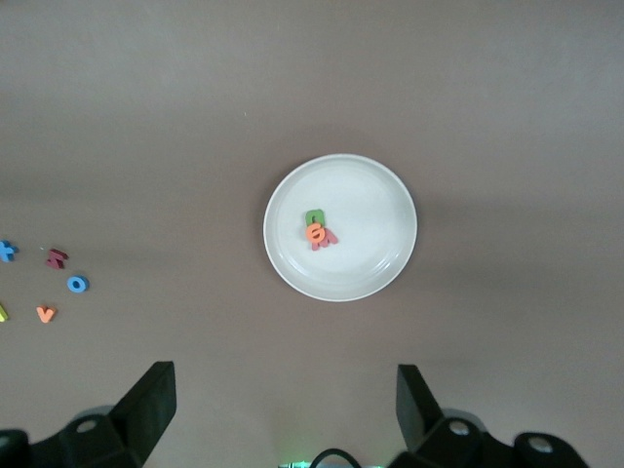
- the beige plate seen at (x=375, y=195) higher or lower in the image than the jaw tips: Higher
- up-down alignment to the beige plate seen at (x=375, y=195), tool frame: 7.3 cm up
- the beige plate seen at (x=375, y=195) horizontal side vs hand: Right
